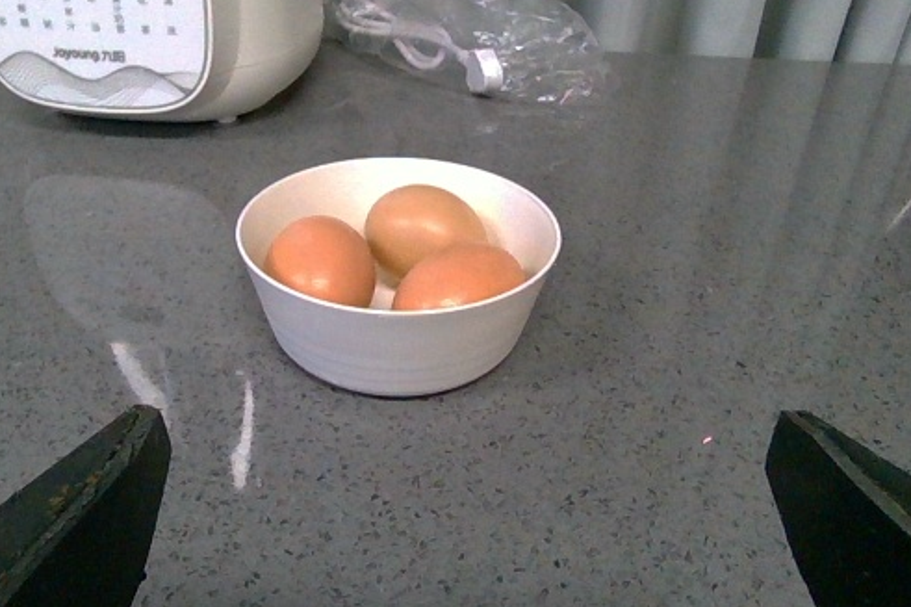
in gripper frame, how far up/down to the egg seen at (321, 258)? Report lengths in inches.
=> 2.5 in down.
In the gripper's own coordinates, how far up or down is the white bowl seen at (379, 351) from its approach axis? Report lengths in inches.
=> 2.9 in down.
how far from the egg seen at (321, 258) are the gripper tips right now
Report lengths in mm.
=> 171 mm.
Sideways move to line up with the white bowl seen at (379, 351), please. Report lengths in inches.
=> 0.5 in to the left.
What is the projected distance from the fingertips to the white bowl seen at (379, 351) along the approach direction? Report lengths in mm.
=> 116 mm.
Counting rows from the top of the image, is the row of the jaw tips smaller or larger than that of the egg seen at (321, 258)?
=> Larger.
